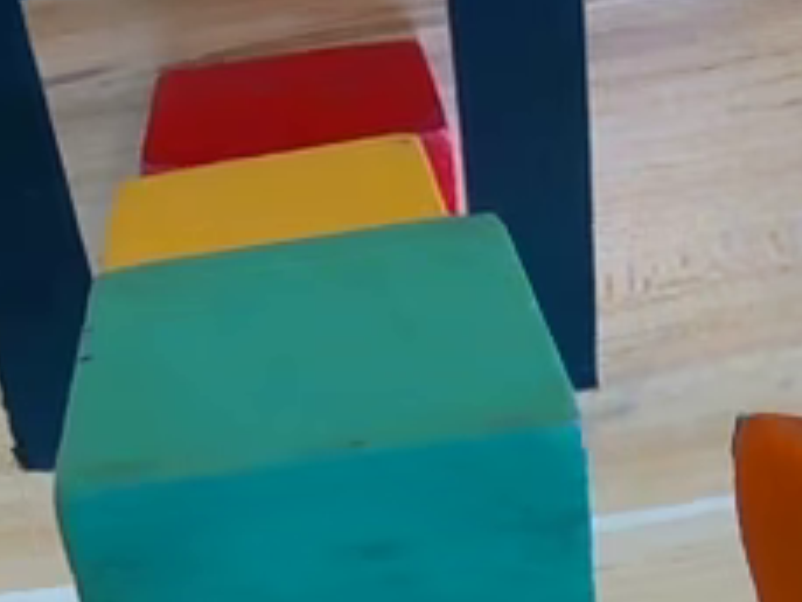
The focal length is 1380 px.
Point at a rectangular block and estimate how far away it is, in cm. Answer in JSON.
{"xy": [320, 460], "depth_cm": 10.6}
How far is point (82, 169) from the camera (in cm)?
21.7
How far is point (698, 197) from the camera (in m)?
0.22
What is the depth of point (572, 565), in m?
0.11
